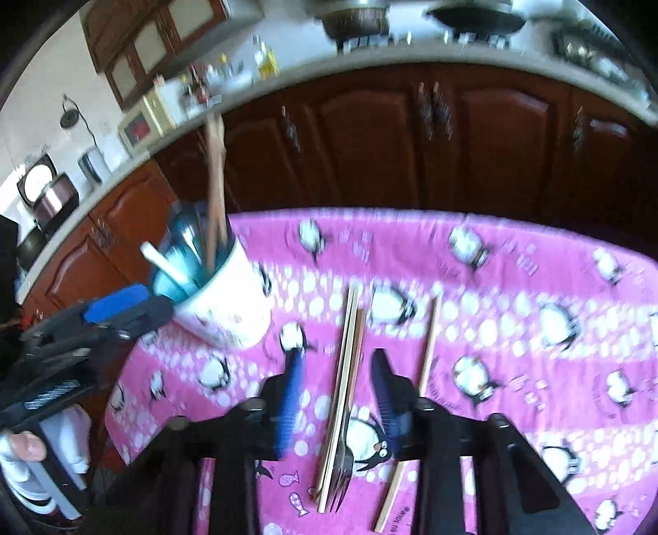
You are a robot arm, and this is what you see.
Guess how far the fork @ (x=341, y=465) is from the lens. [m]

around 0.179m

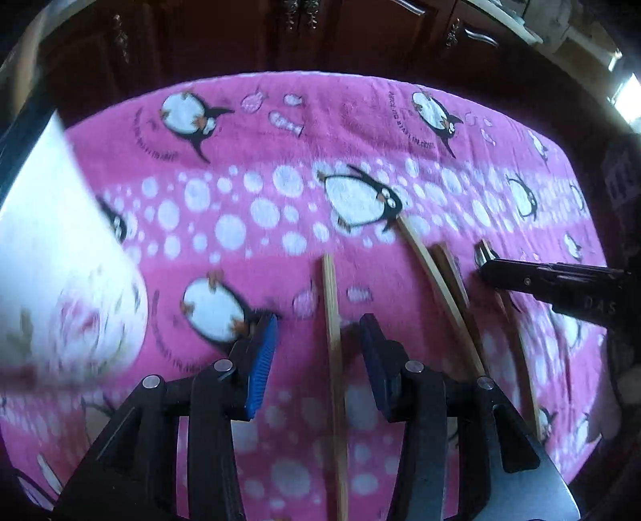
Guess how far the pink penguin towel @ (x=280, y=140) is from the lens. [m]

around 0.151m

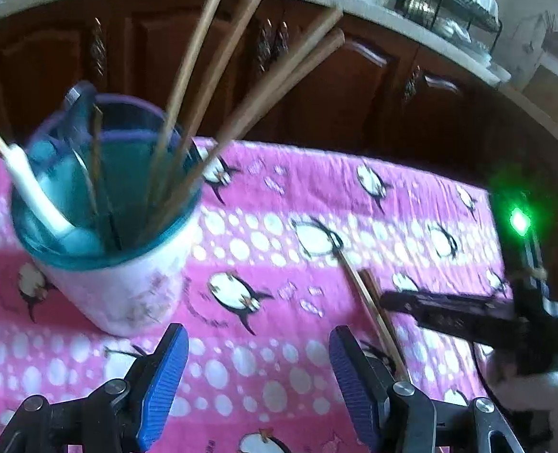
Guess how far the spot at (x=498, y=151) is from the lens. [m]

around 0.812m

